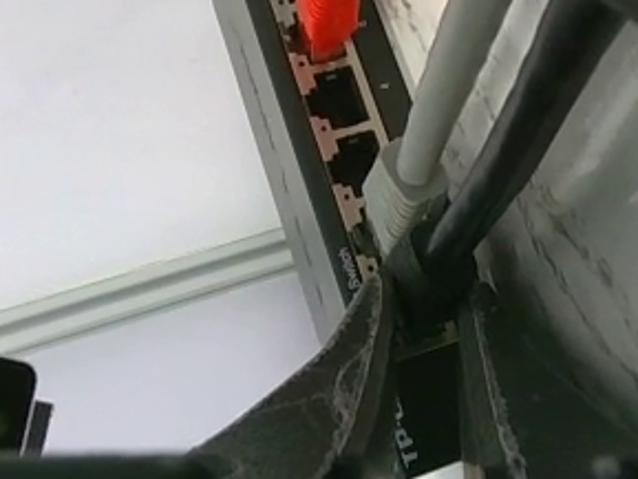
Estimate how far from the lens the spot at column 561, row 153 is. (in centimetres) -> Depth: 10.1 centimetres.
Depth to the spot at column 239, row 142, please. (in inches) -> Depth: 20.0 inches.
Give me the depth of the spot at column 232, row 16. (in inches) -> Roughly 8.4 inches from the viewpoint.
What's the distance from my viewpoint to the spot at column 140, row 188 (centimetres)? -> I'd say 52.7 centimetres.
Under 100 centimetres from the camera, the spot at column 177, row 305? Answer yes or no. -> yes
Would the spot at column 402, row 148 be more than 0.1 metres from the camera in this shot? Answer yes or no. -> yes
